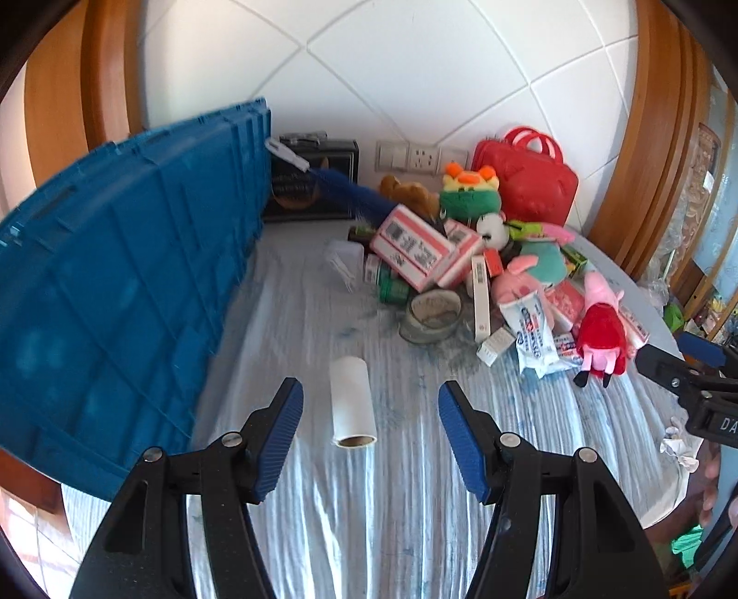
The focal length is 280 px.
Query: Work out how far the white paper roll near x=353, y=401 is from the camera's viewpoint. Use a full sentence.
Result: The white paper roll near x=353, y=401 appears at a camera distance of 30.5 cm.
Query: How far should the jaws open to grab the white paper roll near x=353, y=401? Use a full sentence.
Result: The white paper roll near x=353, y=401 has a width of 4.7 cm.
Query: Find the distance between the white paper roll near x=353, y=401 and the red case near x=531, y=180. Use a full sentence.
Result: Going straight from the white paper roll near x=353, y=401 to the red case near x=531, y=180 covers 64.1 cm.
